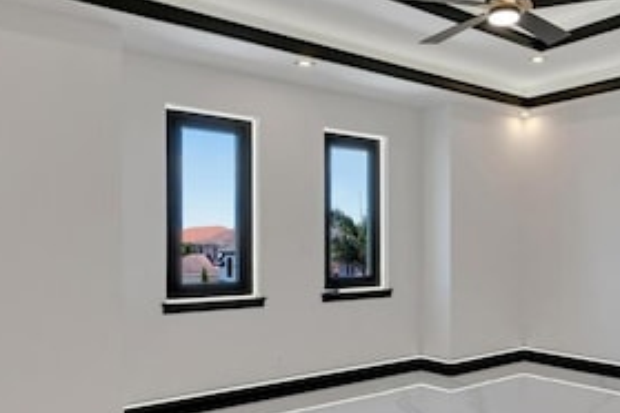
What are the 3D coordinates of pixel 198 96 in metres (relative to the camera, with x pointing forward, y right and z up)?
(5.07, -0.78, 0.81)

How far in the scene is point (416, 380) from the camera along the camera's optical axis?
18.6 feet

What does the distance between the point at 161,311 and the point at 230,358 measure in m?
0.66

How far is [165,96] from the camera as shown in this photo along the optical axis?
16.2ft

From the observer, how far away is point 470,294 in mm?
5986

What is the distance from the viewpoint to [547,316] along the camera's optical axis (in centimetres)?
614

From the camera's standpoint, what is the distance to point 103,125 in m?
4.25

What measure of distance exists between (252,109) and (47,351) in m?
2.32

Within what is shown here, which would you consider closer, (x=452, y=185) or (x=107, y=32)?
(x=107, y=32)

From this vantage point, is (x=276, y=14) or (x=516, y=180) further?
(x=516, y=180)

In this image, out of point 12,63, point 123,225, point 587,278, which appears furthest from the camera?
point 587,278

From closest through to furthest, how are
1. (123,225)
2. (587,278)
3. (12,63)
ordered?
(12,63) → (123,225) → (587,278)

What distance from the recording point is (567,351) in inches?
234

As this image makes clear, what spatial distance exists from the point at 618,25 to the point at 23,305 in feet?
14.1

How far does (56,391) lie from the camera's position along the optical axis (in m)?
4.01

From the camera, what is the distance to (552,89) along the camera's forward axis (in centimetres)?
613

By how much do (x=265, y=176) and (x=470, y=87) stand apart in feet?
6.66

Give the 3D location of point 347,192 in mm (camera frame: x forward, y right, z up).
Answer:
(5959, 385, 123)

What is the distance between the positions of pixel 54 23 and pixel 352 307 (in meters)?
3.17

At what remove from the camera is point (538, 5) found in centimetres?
299

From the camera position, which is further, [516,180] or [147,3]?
[516,180]

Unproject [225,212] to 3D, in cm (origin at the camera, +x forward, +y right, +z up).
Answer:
(527, -62, -6)

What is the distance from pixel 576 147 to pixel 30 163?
4.60 metres
